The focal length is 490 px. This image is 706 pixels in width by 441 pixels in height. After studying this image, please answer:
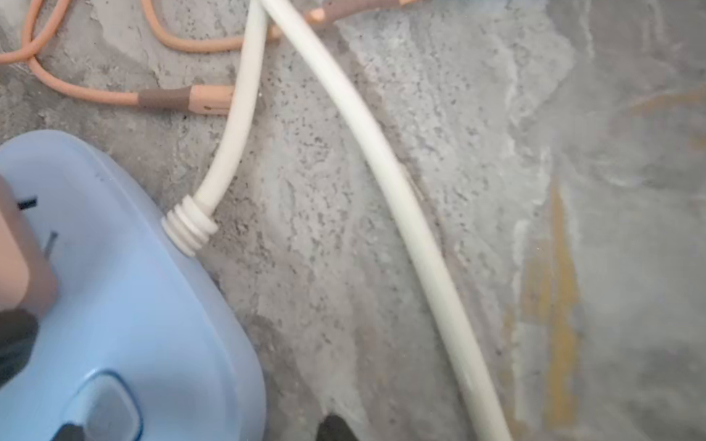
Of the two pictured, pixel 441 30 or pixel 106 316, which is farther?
pixel 441 30

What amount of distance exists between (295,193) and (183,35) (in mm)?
62

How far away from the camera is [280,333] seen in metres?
0.125

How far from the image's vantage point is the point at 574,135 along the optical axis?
0.437 ft

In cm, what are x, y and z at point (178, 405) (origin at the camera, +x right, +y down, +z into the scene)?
(-3.3, 3.4, 9.2)

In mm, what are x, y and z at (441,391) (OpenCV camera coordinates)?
(17, 35, 123)

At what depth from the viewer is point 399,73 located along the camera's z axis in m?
0.138

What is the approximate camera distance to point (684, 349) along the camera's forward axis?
12.4 centimetres

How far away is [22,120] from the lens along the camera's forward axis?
140 mm

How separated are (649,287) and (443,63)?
0.204ft

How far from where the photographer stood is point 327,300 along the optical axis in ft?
0.416

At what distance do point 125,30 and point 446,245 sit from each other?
0.115 metres

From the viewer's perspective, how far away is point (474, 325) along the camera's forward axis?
125 mm

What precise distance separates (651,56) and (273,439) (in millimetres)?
120

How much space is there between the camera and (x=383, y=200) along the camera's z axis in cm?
13.1

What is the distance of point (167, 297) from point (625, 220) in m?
0.099

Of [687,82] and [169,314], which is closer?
[169,314]

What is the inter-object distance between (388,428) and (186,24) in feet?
0.389

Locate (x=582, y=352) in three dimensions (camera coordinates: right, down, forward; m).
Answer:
(0.044, 0.025, 0.124)

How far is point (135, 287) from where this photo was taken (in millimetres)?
96

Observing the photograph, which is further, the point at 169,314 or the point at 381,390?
the point at 381,390
